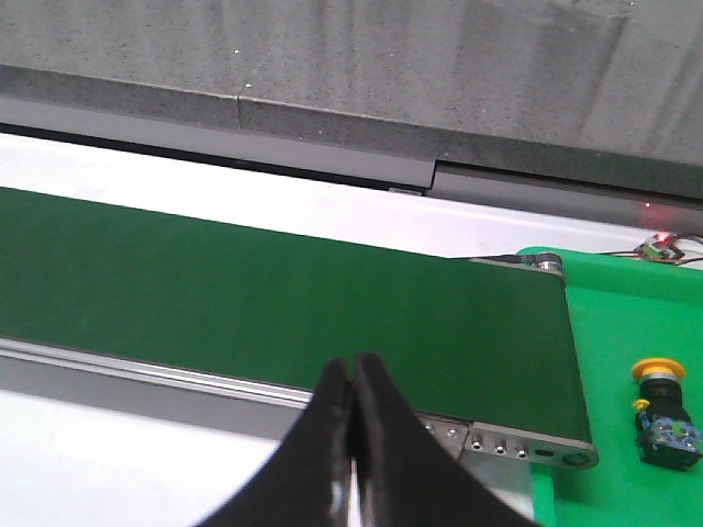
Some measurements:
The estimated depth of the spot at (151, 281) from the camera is 0.41 m.
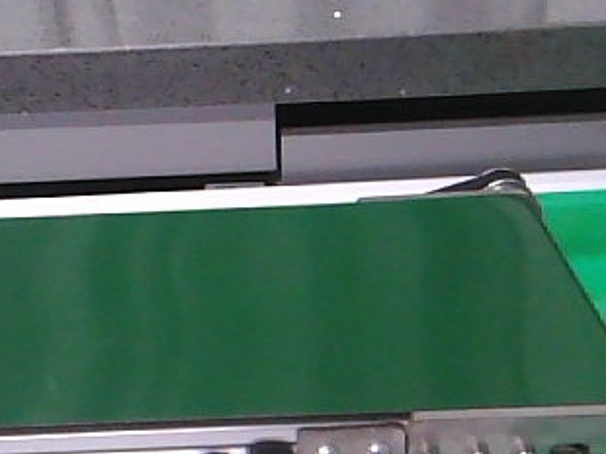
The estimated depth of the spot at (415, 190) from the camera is 0.61 m.
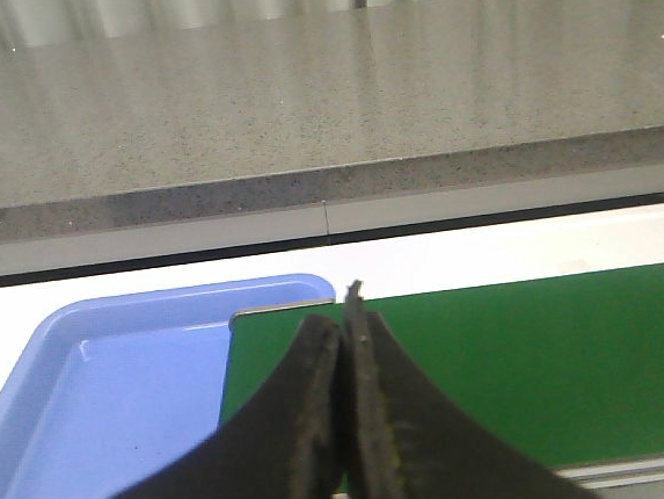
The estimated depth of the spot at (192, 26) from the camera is 1.10 m.
